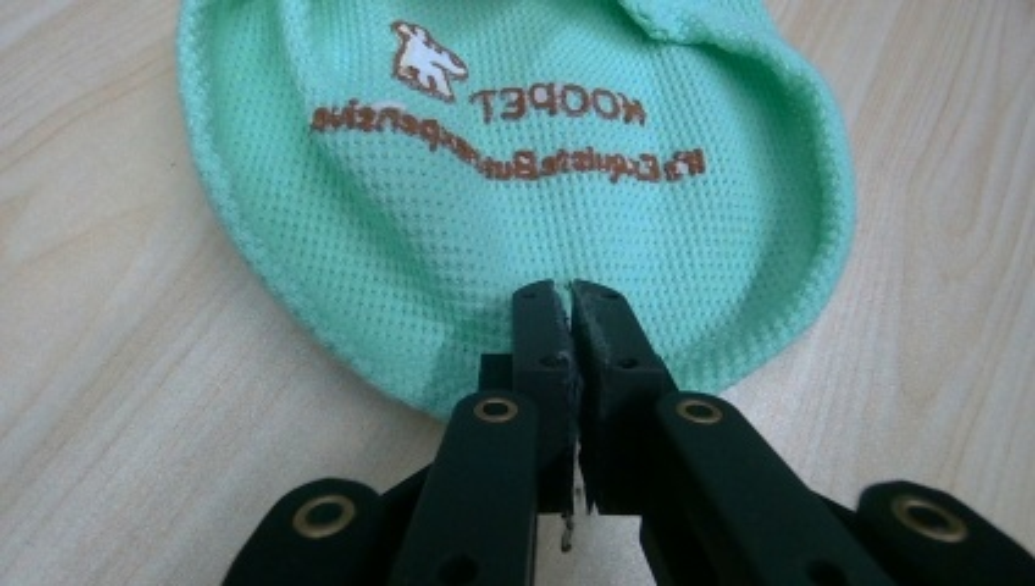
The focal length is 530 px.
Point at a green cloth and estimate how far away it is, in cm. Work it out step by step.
Pixel: (457, 150)
Endpoints: (216, 207), (853, 207)
Apparent size = 853 - 216 = 637 px
Actual size ~ 12.7 cm
Depth = focal length * actual size / apparent size = 530 * 12.7 / 637 = 10.6 cm
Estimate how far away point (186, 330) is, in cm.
10.6
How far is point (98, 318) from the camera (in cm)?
10.5
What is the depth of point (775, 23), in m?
0.158
